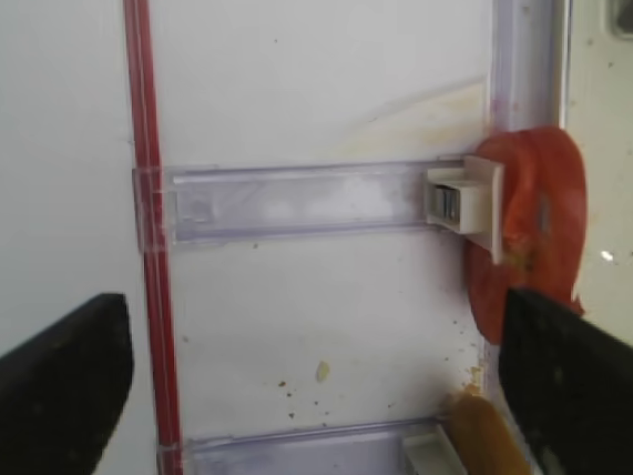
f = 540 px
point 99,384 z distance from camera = 96 millimetres
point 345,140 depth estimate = 253 millimetres
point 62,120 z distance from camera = 235 millimetres
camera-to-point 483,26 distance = 249 millimetres
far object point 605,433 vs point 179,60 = Point 179,60
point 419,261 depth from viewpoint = 272 millimetres
